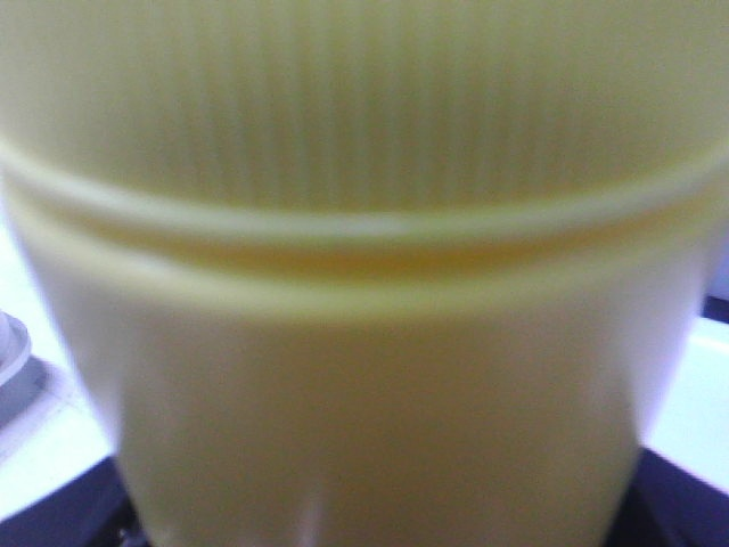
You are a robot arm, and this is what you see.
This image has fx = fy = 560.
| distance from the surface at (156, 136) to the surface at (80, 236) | 6.5 centimeters |
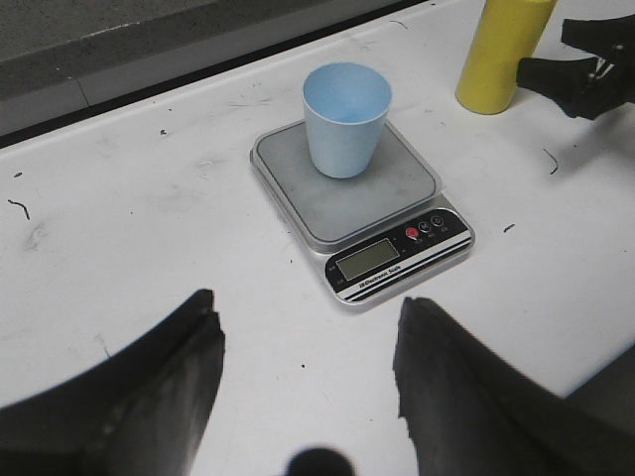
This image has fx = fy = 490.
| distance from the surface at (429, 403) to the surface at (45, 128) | 57.3 centimeters |
